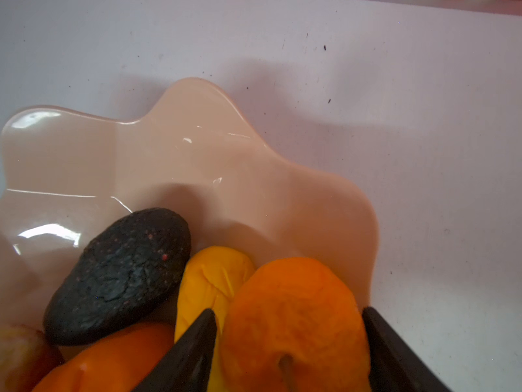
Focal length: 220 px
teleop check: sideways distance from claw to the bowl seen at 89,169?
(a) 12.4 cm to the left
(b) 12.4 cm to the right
(a)
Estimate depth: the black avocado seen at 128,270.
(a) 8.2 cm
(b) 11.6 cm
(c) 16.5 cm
(b)
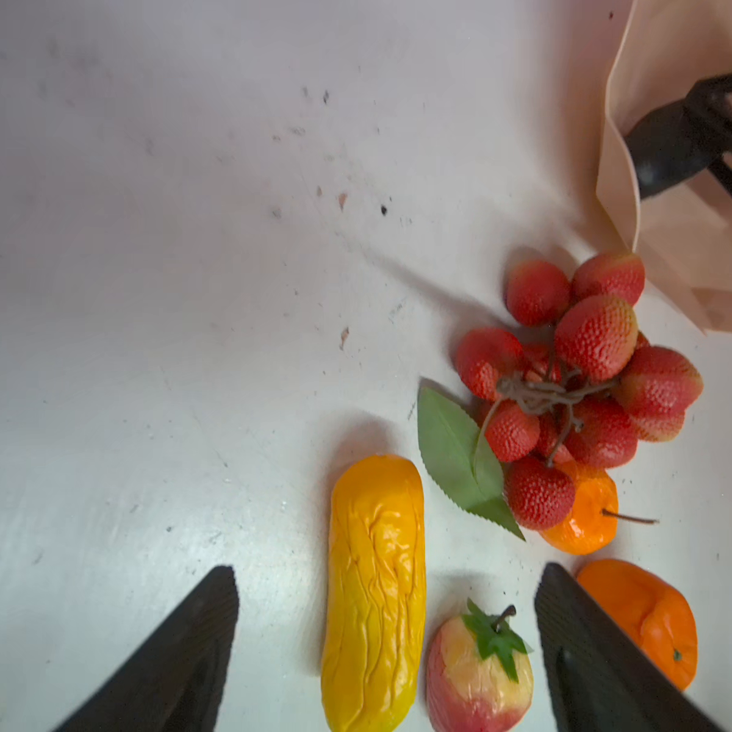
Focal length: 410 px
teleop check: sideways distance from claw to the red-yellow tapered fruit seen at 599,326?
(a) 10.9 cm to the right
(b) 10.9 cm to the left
(a)
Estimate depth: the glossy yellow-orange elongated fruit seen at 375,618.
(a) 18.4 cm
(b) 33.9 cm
(a)
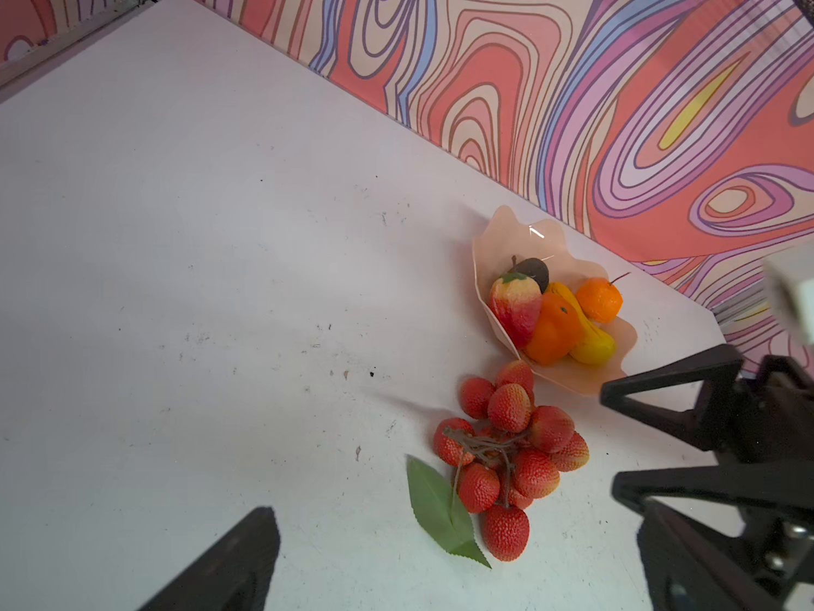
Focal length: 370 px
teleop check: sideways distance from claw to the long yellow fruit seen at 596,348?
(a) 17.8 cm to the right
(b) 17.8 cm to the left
(a)
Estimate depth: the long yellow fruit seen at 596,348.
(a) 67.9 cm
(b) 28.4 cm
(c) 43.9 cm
(c)
